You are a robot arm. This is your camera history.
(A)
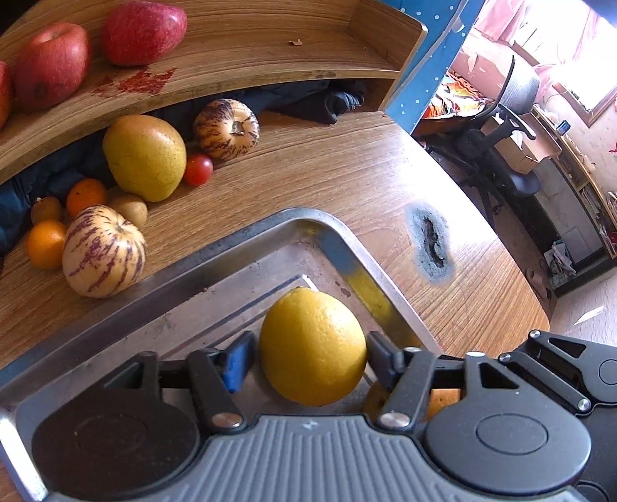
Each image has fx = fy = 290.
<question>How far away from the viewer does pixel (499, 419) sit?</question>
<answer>Approx. 2.0 inches.</answer>
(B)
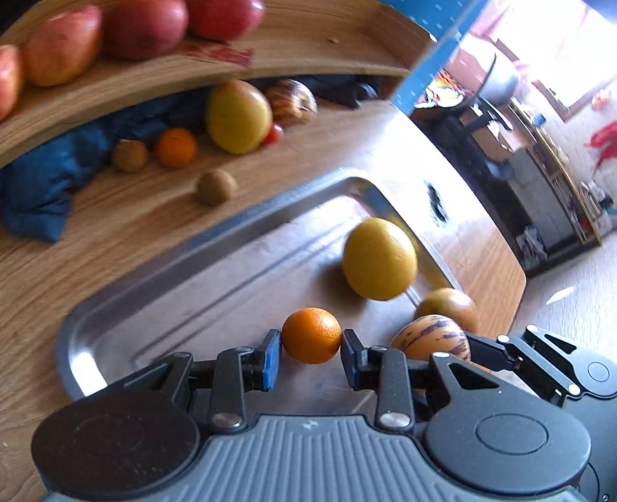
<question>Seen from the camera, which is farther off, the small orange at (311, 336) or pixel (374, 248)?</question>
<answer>Pixel (374, 248).</answer>
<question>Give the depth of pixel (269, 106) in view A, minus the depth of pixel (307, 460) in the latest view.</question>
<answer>7.9 inches.</answer>
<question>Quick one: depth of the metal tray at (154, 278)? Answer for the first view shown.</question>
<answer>Approx. 5.9 inches.</answer>
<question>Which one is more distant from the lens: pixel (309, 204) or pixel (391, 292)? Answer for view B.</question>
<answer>Pixel (309, 204).</answer>
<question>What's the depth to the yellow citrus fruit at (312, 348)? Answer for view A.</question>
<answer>Approx. 4.6 inches.</answer>
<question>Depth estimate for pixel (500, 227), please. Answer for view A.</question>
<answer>Approx. 63.7 inches.</answer>
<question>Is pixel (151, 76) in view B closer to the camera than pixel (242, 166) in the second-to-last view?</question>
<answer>Yes.</answer>
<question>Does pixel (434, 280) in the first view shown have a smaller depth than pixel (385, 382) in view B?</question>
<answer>No.</answer>
